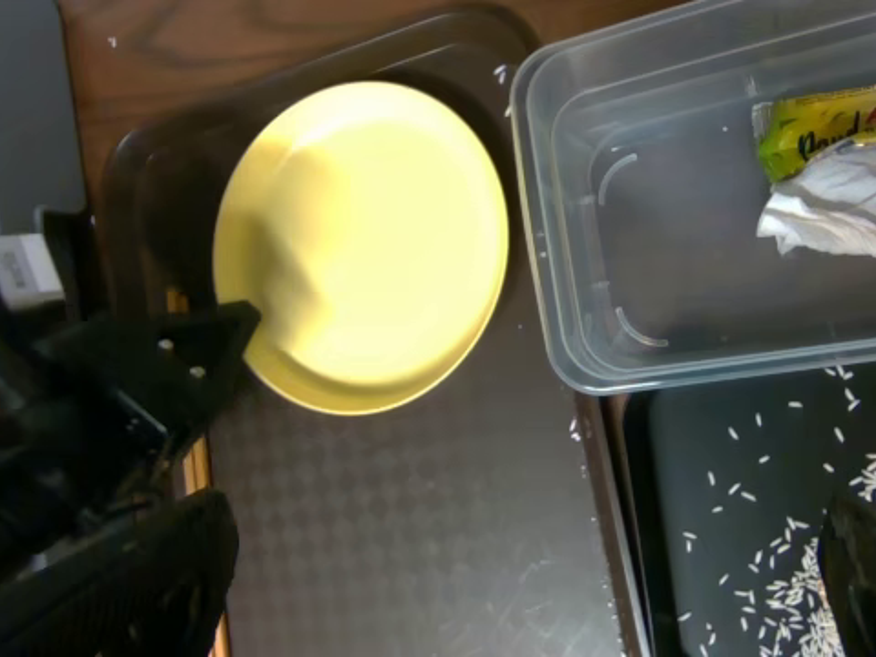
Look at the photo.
How far is the plate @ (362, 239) beyond where the jaws currently end, along the gripper axis?
1: 26.7cm
2: 54.7cm
1
Does the direction the gripper faces take it within 4cm of the plate?
1: No
2: Yes
1
